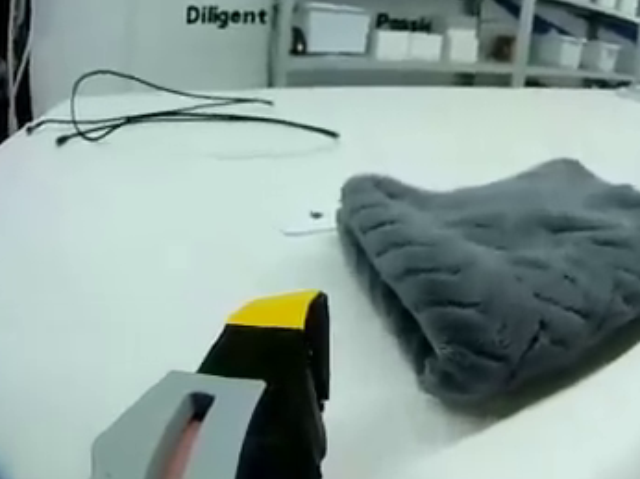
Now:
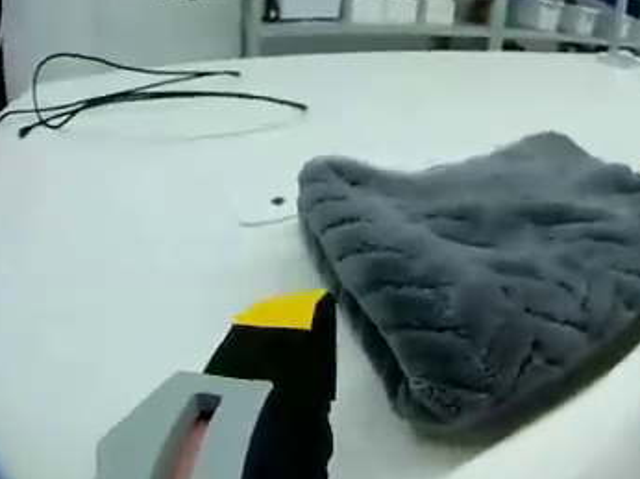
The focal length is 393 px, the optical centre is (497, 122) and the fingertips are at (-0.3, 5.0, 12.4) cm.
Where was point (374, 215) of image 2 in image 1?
[410, 220]
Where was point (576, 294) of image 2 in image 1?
[579, 286]
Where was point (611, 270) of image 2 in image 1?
[613, 270]
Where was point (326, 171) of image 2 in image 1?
[367, 184]
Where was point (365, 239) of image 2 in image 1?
[402, 237]
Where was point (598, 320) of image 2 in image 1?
[598, 311]
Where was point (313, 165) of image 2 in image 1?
[355, 180]
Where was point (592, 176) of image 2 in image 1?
[600, 194]
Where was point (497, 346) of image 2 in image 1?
[510, 322]
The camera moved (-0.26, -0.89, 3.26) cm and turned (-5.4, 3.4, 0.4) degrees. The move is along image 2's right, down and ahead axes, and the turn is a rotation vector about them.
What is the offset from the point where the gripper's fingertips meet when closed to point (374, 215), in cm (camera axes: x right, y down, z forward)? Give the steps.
In image 1: (410, 220)
Lens distortion: small
Corrected for the turn = (410, 220) rotated by (5.4, -3.4, -0.4) degrees = (388, 183)
Shift in y = 183 − 215 = -32 px
Pixels from centre = 183 − 122 = 61 px
Depth = (focal length × move down − pixels from centre × move ahead) / shift = (393 × (-0.89) − 61 × 3.26) / (-32) = (-349.77 − 198.86) / (-32) = -548.63 / (-32) = 17.1 cm
Right of the camera ≈ -5.7 cm
Down from the camera ≈ 4.3 cm
Offset = (right, down, depth) − fingertips = (-5.7, 4.3, 17.1) − (-0.3, 5.0, 12.4) = (-5.4, -0.7, 4.7) cm
Between the fingers? no
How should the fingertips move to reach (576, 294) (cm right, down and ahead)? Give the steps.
In image 1: (579, 286)
Lens distortion: large, but it mostly cancels out here
Corrected for the turn = (579, 286) rotated by (5.4, -3.4, -0.4) degrees = (554, 242)
Shift in y = 242 − 294 = -52 px
Pixels from centre = 242 − 122 = 120 px
Depth = (focal length × move down − pixels from centre × move ahead) / shift = (393 × (-0.89) − 120 × 3.26) / (-52) = (-349.77 − 391.2) / (-52) = -740.97 / (-52) = 14.2 cm
Right of the camera ≈ 3.1 cm
Down from the camera ≈ 6.8 cm
Offset = (right, down, depth) − fingertips = (3.1, 6.8, 14.2) − (-0.3, 5.0, 12.4) = (3.4, 1.8, 1.8) cm
Between the fingers? no
